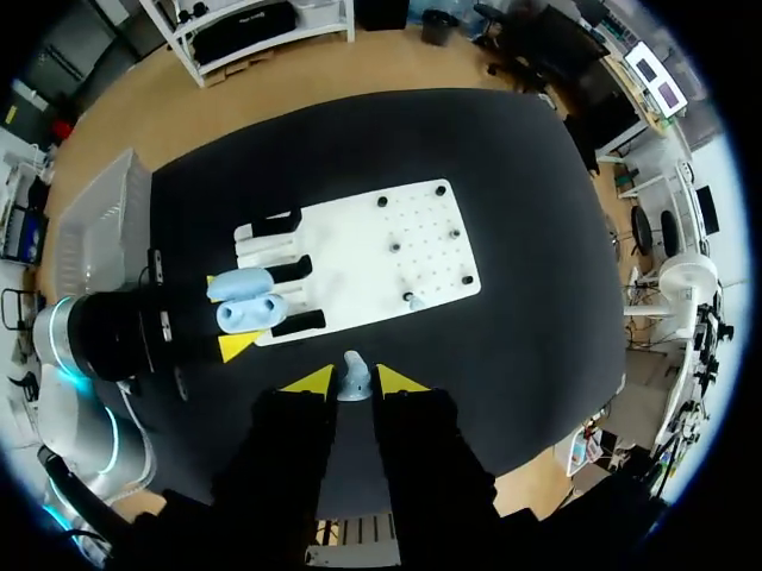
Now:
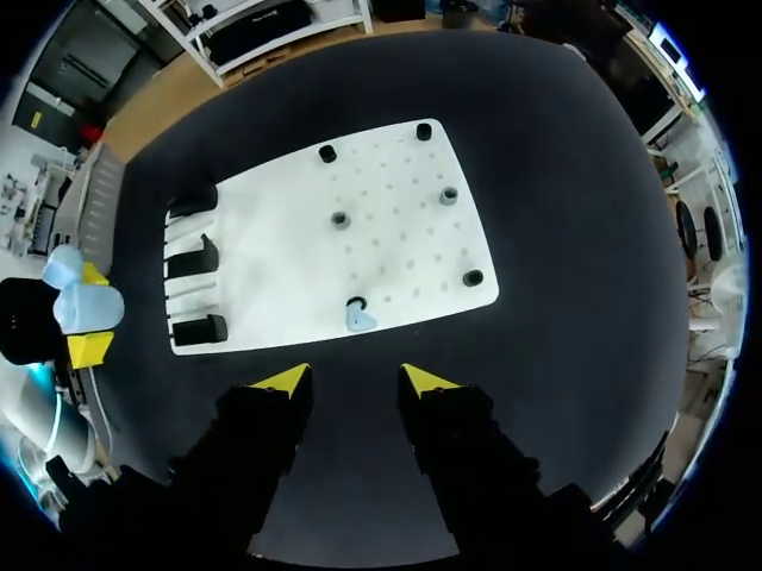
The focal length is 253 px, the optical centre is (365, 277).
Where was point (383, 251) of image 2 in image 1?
[419, 266]
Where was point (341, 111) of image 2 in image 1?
[382, 165]
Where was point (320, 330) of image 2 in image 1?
[385, 313]
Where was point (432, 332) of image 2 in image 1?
[446, 310]
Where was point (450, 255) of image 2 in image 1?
[455, 267]
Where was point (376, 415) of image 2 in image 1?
[418, 363]
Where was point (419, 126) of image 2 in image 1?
[438, 188]
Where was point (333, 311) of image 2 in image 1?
[393, 300]
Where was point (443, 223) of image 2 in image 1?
[451, 249]
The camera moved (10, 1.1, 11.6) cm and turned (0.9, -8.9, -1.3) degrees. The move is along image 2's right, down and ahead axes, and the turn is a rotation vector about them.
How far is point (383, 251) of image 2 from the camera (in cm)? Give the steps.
In image 1: (419, 266)
Lens distortion: small
Corrected for the turn = (419, 266) rotated by (-0.9, 8.9, 1.3) degrees = (462, 271)
Disparity in x = 462 − 383 = 79 px
Pixels from centre = 462 − 365 = 97 px
Depth = (focal length × move right − pixels from centre × move ahead) ÷ disparity = (253 × 10 − 97 × 11.6) ÷ 79 = (2530 − 1125.2) ÷ 79 = 1404.8 ÷ 79 = 17.8 cm
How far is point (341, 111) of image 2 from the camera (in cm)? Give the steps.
In image 1: (382, 165)
Lens distortion: too large to triangulate
Estimated depth ≈ 20.2 cm
